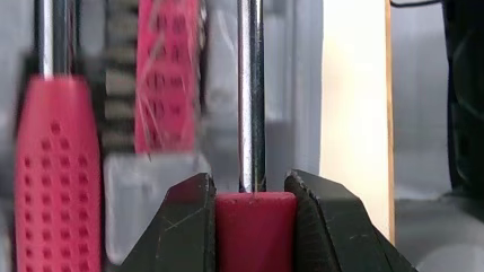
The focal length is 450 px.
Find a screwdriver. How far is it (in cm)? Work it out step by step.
Pixel: (58, 170)
Endpoints: (16, 153), (98, 153)
Span in pixels = 98 − 16 = 82 px
Real span ≈ 2.1 cm
Distance = focal length × real span ÷ span in pixels = 450 × 2.1 ÷ 82 = 11.5 cm
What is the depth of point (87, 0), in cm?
12.2
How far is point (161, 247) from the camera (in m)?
0.068
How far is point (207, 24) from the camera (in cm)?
12.8
